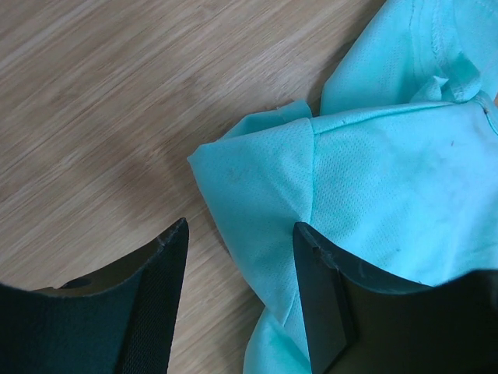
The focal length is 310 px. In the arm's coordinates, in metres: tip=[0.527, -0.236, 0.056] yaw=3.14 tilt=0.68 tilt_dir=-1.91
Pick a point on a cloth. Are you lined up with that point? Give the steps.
Cloth: pixel (390, 173)
Spot straight below the gripper: (240, 223)
Error right in the image ≈ 0.082 m
Error up in the image ≈ 0.022 m
Image right, in the arm's axes = (cos(yaw), sin(yaw)) = (cos(3.14), sin(3.14)) = (-1.000, 0.002)
Image up, in the arm's axes = (-sin(yaw), cos(yaw)) = (-0.002, -1.000)
Move = error right × image right + error up × image up = 0.082 × (-1.000, 0.002) + 0.022 × (-0.002, -1.000) = (-0.082, -0.022) m
Target = tip + move = (0.527, -0.236) + (-0.082, -0.022) = (0.445, -0.258) m
Length of the move = √((-0.082)² + (-0.022)²) = 0.085 m
Lined up (within 0.02 m)? 0.085 ≥ 0.02, so no
